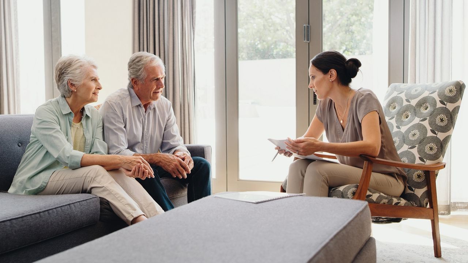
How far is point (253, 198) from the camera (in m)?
1.70
